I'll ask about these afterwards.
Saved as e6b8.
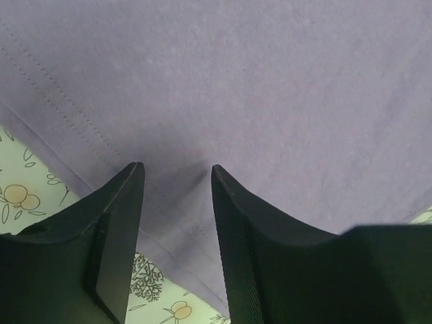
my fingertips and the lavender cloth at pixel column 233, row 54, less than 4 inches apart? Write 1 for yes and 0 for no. 1
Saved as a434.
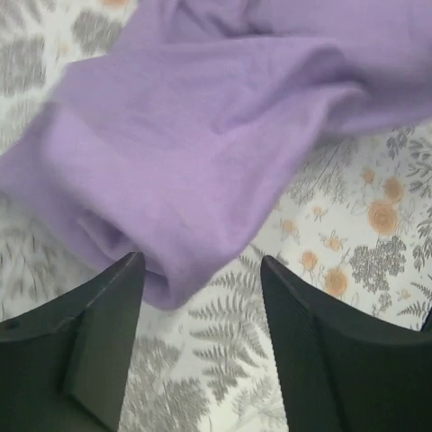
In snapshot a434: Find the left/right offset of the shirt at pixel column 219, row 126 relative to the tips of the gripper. Roughly 0.5 inches right.
